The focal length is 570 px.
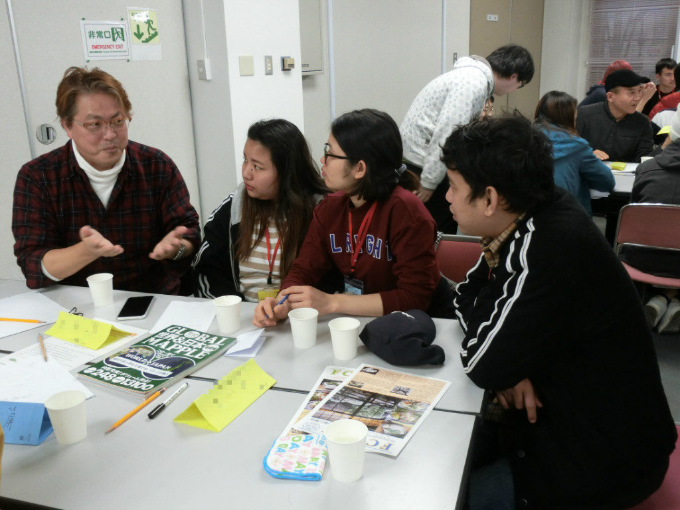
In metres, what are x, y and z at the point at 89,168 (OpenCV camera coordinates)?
(-0.89, -0.31, 2.03)

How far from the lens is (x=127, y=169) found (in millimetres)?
2129

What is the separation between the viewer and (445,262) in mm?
2133

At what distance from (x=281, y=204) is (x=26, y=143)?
159 cm

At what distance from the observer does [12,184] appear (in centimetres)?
279

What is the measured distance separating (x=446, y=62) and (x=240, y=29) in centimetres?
296

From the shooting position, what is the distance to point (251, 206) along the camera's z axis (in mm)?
2086

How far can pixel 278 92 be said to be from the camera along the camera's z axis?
3803mm

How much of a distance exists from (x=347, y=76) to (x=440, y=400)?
394 cm

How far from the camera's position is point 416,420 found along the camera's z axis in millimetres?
1135

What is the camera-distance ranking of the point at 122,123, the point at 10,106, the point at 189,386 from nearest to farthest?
the point at 189,386
the point at 122,123
the point at 10,106

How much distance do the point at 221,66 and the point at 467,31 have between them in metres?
3.53

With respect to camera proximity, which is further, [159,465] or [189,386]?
[189,386]

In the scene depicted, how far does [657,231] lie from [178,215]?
2.21m

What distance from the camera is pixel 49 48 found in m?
2.90

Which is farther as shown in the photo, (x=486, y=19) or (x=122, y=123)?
(x=486, y=19)

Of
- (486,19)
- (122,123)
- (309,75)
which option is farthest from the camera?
(486,19)

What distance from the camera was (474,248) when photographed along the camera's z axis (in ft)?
6.82

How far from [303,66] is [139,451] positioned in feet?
11.7

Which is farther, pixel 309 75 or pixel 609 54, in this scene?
pixel 609 54

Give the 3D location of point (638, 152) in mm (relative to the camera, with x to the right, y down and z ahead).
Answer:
(2259, -776, 4316)

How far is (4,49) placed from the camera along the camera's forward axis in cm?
272

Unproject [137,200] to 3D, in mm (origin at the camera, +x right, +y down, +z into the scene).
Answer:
(-766, -205, 2162)
